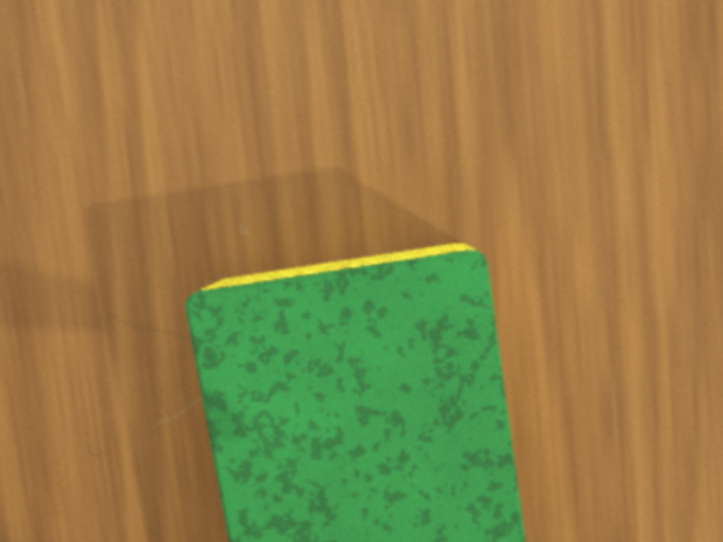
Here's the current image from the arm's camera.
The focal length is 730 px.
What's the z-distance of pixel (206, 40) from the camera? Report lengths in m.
0.196 metres
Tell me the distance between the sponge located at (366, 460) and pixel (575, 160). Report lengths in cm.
9.6 centimetres
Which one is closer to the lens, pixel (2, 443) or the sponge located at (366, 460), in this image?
the sponge located at (366, 460)
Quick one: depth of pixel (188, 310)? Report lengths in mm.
169 millimetres
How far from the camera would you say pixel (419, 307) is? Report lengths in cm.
16.7 centimetres
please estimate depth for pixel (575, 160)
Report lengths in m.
0.195 metres
